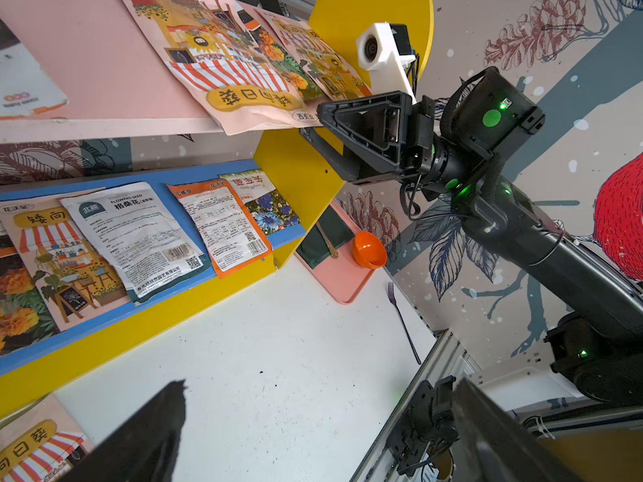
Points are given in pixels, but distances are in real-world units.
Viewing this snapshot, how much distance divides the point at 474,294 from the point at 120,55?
86.8cm

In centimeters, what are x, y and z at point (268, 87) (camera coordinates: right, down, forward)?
(-4.6, -12.2, 23.2)

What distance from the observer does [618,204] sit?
55.0 centimetres

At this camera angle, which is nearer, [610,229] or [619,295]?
[619,295]

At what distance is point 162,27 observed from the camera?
209mm

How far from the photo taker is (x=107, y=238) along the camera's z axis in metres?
0.354

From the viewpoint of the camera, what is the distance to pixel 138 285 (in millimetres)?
343

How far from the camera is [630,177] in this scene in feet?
1.736

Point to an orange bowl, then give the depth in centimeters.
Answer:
[370,249], 80.9 centimeters

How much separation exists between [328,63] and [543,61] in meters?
0.515

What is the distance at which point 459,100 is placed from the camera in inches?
12.51

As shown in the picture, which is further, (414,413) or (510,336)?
(510,336)

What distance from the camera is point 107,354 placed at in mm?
408

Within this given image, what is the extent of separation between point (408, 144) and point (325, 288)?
0.500 meters

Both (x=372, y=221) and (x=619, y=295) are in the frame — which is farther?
(x=372, y=221)

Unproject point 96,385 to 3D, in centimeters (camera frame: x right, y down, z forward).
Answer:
(-31.8, 19.0, 39.1)

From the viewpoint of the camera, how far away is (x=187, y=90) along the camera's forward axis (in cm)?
19.1

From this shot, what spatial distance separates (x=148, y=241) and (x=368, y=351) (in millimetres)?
515
